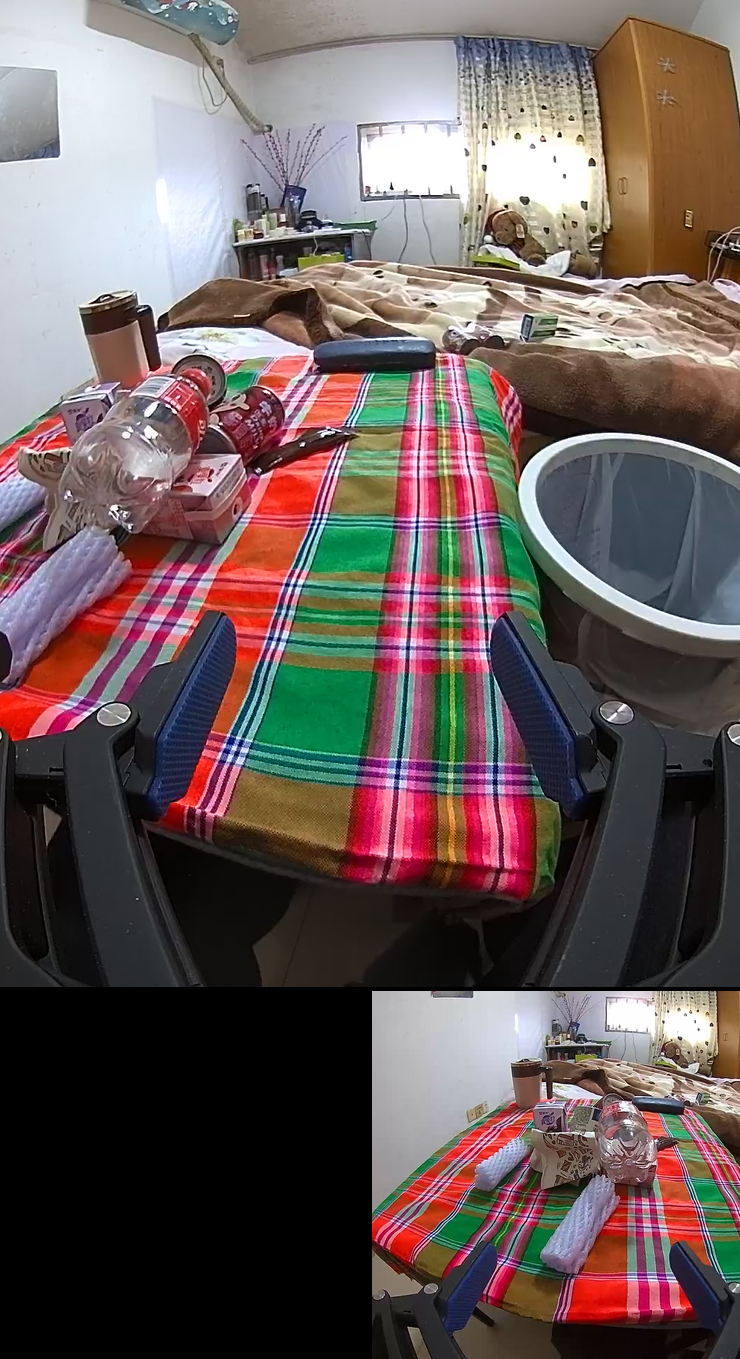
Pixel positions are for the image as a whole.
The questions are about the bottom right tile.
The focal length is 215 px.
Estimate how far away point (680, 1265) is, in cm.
9.4
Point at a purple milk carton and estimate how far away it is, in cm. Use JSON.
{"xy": [550, 1116], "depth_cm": 32.8}
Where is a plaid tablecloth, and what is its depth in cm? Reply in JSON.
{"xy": [657, 1237], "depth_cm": 20.2}
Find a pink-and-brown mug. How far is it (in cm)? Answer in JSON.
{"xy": [527, 1083], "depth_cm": 51.3}
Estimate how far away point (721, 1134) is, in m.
0.663
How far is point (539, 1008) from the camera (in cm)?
181.7
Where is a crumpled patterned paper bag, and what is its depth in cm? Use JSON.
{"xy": [562, 1156], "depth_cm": 26.5}
